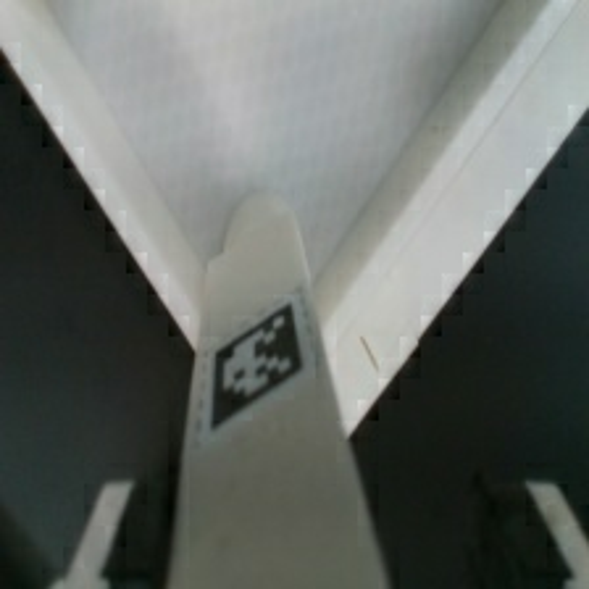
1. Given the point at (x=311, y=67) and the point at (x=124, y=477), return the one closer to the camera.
the point at (x=311, y=67)
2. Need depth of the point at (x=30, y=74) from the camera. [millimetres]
121 mm
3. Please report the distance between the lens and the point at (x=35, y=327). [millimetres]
169 mm
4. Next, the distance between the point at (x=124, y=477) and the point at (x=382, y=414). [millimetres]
119 mm
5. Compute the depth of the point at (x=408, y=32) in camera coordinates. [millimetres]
157 mm
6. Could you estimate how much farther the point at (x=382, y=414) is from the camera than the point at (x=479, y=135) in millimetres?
54 mm
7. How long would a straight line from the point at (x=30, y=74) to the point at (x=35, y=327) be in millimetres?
71 mm
